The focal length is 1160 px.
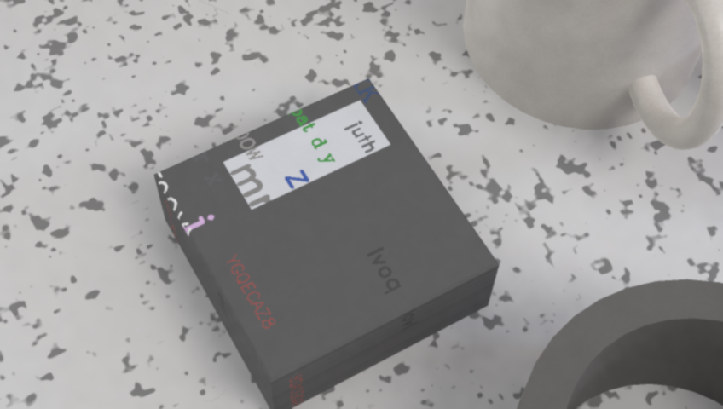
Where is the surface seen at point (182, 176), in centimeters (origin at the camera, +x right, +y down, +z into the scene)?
(-5.4, -0.8, 34.9)

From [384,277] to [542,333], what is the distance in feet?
0.191

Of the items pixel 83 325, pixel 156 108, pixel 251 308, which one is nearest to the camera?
pixel 251 308

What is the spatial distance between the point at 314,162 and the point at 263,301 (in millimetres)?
49

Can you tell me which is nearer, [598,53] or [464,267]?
[464,267]

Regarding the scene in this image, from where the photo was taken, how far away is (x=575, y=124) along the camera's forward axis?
1.297 ft

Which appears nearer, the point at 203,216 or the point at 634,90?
the point at 203,216

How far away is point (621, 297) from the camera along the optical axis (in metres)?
0.311

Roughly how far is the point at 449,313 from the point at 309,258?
1.84 inches

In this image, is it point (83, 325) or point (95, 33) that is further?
point (95, 33)

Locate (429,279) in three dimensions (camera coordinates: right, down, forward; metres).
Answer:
(0.020, 0.022, 0.333)

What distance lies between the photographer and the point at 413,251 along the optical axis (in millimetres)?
338

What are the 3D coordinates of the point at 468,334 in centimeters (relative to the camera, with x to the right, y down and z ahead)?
(3.3, 4.0, 35.7)

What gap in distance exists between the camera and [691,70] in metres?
0.397

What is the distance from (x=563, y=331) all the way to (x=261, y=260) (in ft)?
0.293

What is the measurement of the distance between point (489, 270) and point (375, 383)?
0.162 ft

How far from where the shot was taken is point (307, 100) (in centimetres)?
40.0

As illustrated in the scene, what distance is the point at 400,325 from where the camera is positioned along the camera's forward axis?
1.099 ft

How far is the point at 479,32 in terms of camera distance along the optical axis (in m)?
0.394

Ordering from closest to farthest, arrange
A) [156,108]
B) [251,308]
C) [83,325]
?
1. [251,308]
2. [83,325]
3. [156,108]

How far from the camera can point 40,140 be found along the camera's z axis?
0.390 meters

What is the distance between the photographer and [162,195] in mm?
353

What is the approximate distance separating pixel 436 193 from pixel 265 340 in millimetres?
69
